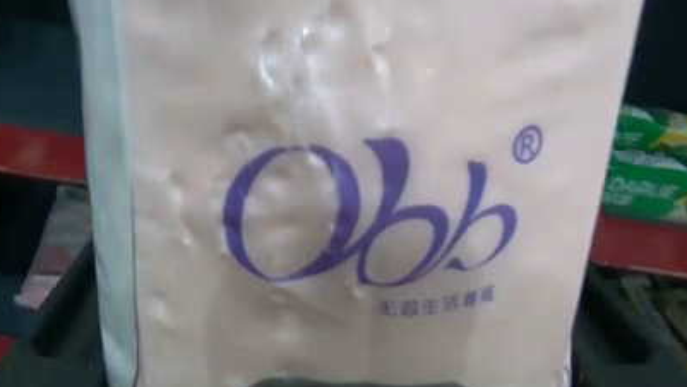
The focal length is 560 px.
The 3D distance between point (x=23, y=38) and point (x=45, y=112) comes to 10.4 cm.
Point (x=45, y=112) has a depth from the camera of 43.3 cm.
The distance between the lens and point (x=643, y=129) is 51.1 cm.
The straight-line distance between point (x=43, y=120) and point (x=643, y=129) is 49.5 cm.
Of point (x=665, y=115) and point (x=43, y=120), nearest the camera position is point (x=43, y=120).
From the viewpoint of this photo, point (x=23, y=38) is 48.5 cm away.
Along the camera's viewing axis, point (x=631, y=154) is 47.6 cm out.
A straight line from point (x=48, y=2) to point (x=665, y=115) would be 55.8 cm long.
